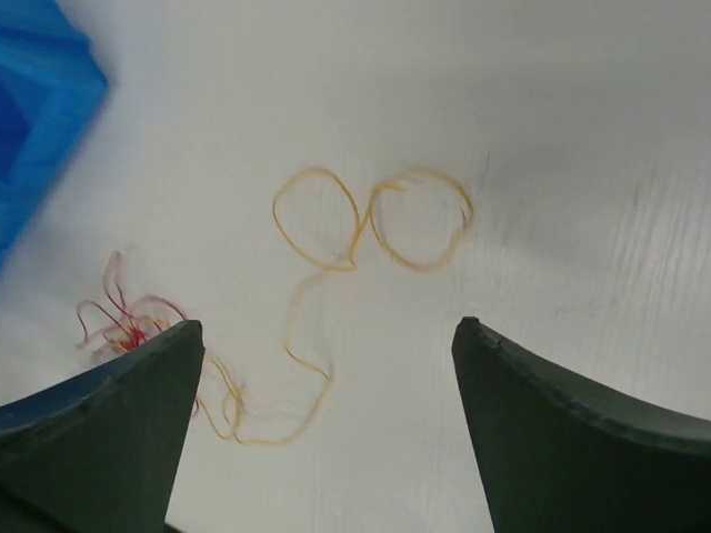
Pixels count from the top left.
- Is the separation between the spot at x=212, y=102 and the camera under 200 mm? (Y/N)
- N
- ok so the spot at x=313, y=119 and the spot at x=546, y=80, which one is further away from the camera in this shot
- The spot at x=313, y=119
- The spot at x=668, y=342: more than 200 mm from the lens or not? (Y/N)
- Y
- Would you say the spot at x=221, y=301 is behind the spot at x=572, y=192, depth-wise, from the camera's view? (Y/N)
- Y
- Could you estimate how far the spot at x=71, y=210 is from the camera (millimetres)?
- 511 mm
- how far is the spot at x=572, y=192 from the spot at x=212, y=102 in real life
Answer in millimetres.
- 288 mm
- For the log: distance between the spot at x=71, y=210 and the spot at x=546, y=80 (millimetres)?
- 482 mm
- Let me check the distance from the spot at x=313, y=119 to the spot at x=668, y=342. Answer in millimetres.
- 280 mm
